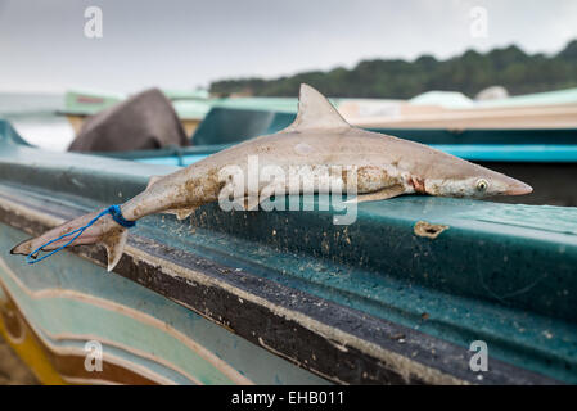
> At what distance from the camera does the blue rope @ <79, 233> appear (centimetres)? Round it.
Approximately 59 centimetres.
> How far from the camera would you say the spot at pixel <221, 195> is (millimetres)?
Approximately 606 millimetres.
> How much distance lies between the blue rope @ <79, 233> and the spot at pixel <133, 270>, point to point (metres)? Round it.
Approximately 0.07 metres.
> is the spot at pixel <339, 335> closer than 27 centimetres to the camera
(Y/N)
N.
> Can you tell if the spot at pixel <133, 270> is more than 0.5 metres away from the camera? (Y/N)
Y.
